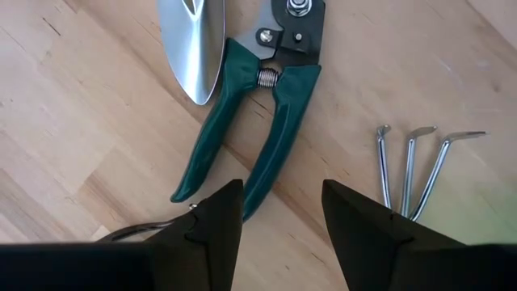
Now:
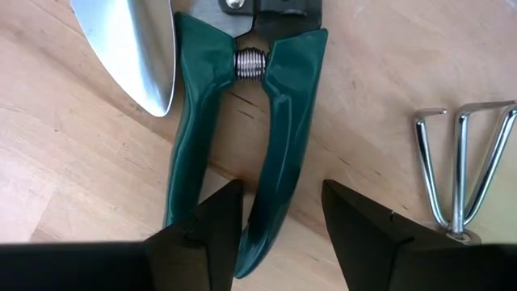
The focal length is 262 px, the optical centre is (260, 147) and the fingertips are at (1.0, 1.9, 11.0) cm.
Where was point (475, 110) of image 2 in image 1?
[421, 137]
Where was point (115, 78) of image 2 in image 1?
[177, 74]
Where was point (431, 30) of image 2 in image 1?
[394, 77]
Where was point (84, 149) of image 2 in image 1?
[142, 120]
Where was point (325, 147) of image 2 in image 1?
[311, 147]
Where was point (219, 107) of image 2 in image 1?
[239, 104]
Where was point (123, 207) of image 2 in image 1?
[157, 168]
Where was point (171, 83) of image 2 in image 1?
[214, 82]
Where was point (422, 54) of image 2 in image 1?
[387, 92]
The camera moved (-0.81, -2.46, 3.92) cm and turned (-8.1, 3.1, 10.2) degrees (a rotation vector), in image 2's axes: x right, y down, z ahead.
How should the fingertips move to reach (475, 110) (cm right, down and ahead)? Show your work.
Same point in image 1: (421, 137)
Lens distortion: small
With the camera's turn undone = (421, 137) rotated by (8.1, -3.1, -10.2) degrees = (398, 73)
Disparity in x = 398 - 475 = -77 px
Pixels from centre = 398 - 260 = 138 px
Depth = (focal length * move right - pixels from centre * move ahead) / disparity = (262 * (-0.81) - 138 * 3.92) / (-77) = (-212.22 - 540.96) / (-77) = -753.18 / (-77) = 9.8 cm
Right of the camera = (x - centre x) * depth / focal length = (475 - 260) * 9.8 / 262 = 8.0 cm
Down from the camera = (y - centre y) * depth / focal length = (110 - 147) * 9.8 / 262 = -1.4 cm
Offset = (right, down, depth) - fingertips = (8.0, -1.4, 9.8) - (1.0, 1.9, 11.0) = (7.0, -3.3, -1.2) cm
Between the fingers? no
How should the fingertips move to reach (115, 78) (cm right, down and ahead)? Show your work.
Same point in image 1: (177, 74)
Lens distortion: small
With the camera's turn undone = (177, 74) rotated by (8.1, -3.1, -10.2) degrees = (141, 49)
Disparity in y = 49 - 78 = -29 px
Pixels from centre = 49 - 147 = -98 px
Depth = (focal length * move down - pixels from centre * move ahead) / disparity = (262 * (-2.46) - (-98) * 3.92) / (-29) = (-644.52 - (-384.16)) / (-29) = -260.36 / (-29) = 9.0 cm
Right of the camera = (x - centre x) * depth / focal length = (115 - 260) * 9.0 / 262 = -5.0 cm
Down from the camera = (y - centre y) * depth / focal length = (78 - 147) * 9.0 / 262 = -2.4 cm
Offset = (right, down, depth) - fingertips = (-5.0, -2.4, 9.0) - (1.0, 1.9, 11.0) = (-6.0, -4.3, -2.0) cm
Between the fingers? no
